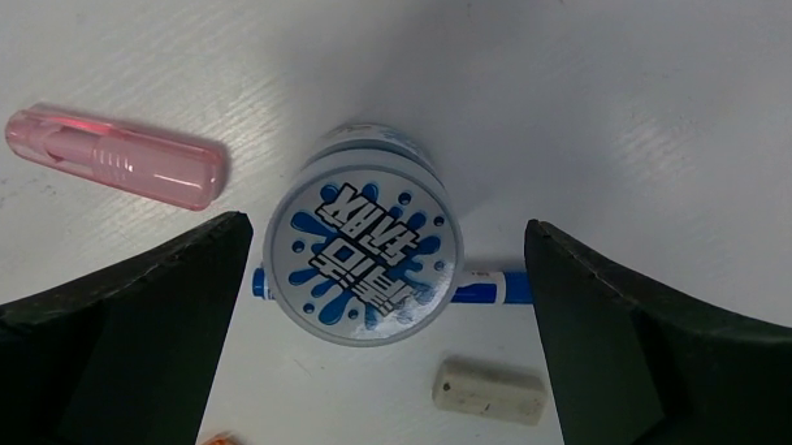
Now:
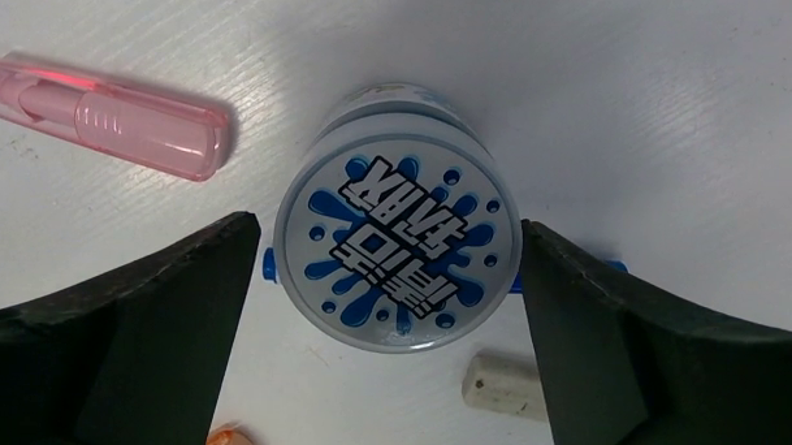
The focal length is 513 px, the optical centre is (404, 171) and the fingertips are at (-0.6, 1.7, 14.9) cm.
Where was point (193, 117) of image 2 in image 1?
[192, 156]
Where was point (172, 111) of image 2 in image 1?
[175, 151]
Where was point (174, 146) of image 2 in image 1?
[177, 180]
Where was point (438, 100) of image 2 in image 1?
[399, 137]
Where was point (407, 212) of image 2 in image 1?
[370, 227]
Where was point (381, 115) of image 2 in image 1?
[349, 150]
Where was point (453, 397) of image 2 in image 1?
[424, 401]
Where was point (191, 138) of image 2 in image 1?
[191, 173]
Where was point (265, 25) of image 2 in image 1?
[254, 77]
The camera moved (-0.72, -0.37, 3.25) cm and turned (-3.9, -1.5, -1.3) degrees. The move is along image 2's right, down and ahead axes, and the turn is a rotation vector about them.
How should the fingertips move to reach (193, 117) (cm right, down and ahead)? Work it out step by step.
Same point in image 1: (192, 156)
Lens distortion: small, but the parallax is too slight for a reliable depth
Estimated depth ≈ 17.7 cm
Right of the camera = (x − centre x) × depth / focal length = (193 − 404) × 17.7 / 513 = -7.3 cm
Down from the camera = (y − centre y) × depth / focal length = (117 − 171) × 17.7 / 513 = -1.9 cm
Offset = (right, down, depth) − fingertips = (-7.3, -1.9, 17.7) − (-0.6, 1.7, 14.9) = (-6.7, -3.6, 2.8) cm
Would closing now pinch that exact spot? no
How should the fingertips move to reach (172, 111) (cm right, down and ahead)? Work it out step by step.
Same point in image 1: (175, 151)
Lens distortion: small
Without the rotation = (175, 151) rotated by (3.9, 1.5, 1.3) degrees = (191, 111)
Disparity in x = 191 − 172 = 19 px
Pixels from centre = 191 − 404 = -213 px
Depth = (focal length × move right − pixels from centre × move ahead) / disparity = (513 × (-0.72) − (-213) × 3.25) / 19 = (-369.36 − (-692.25)) / 19 = 322.89 / 19 = 17.0 cm
Right of the camera = (x − centre x) × depth / focal length = (172 − 404) × 17.0 / 513 = -7.7 cm
Down from the camera = (y − centre y) × depth / focal length = (111 − 171) × 17.0 / 513 = -2.0 cm
Offset = (right, down, depth) − fingertips = (-7.7, -2.0, 17.0) − (-0.6, 1.7, 14.9) = (-7.1, -3.7, 2.1) cm
Would closing now pinch that exact spot? no
